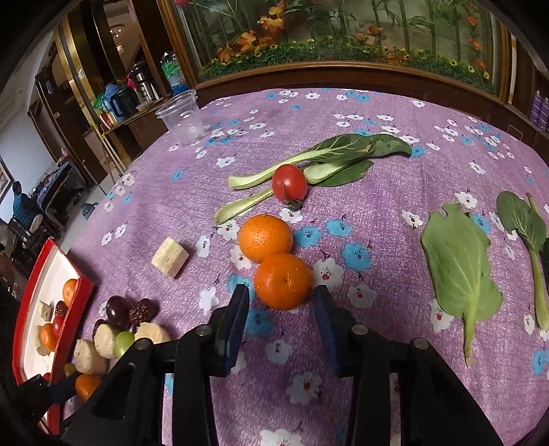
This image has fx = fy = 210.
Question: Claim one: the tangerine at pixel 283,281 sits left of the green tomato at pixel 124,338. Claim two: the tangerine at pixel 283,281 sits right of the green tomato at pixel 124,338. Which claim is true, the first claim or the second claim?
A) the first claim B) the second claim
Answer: B) the second claim

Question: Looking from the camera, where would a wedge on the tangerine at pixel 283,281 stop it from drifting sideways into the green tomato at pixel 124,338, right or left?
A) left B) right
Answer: A) left

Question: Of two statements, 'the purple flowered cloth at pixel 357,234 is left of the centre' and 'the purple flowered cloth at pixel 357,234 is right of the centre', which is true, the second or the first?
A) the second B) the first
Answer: A) the second

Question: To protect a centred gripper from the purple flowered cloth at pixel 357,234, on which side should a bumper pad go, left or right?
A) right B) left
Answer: A) right

